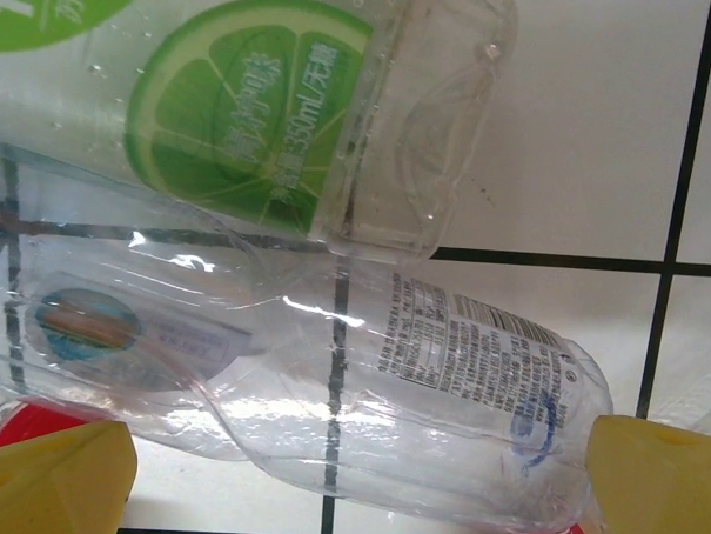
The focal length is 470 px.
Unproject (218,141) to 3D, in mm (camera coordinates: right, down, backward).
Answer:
(-24, -21, -79)

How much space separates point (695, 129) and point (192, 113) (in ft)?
0.464

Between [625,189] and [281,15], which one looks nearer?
[281,15]

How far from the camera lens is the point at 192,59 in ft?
0.251

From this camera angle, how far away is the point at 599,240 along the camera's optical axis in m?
0.141

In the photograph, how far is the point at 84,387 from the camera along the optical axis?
138 mm

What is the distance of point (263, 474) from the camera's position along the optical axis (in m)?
0.149

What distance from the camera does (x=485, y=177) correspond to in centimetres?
13.7

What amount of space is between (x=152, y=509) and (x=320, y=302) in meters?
0.090

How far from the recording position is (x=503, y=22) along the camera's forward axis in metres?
0.131

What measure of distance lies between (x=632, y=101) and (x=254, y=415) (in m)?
0.146

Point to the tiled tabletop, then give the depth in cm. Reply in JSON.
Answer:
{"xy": [561, 161], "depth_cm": 13.7}

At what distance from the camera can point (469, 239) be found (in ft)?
0.459

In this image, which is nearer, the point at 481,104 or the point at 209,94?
the point at 209,94

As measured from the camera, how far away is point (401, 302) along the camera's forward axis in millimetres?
137

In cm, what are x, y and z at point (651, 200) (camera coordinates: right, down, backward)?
(8.9, -2.0, -14.0)

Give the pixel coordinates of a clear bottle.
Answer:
[384, 373]

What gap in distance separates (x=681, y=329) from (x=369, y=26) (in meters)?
0.136
